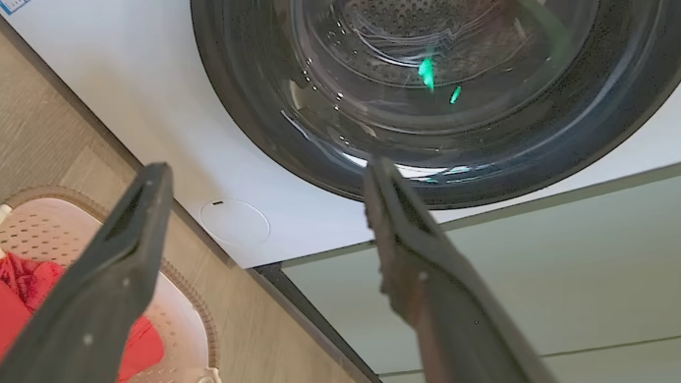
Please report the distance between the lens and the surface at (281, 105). 53 cm
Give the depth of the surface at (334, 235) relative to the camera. 74 cm
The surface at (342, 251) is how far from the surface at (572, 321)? 41 cm
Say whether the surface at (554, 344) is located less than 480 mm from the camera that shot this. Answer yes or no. no
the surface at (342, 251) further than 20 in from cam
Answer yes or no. yes
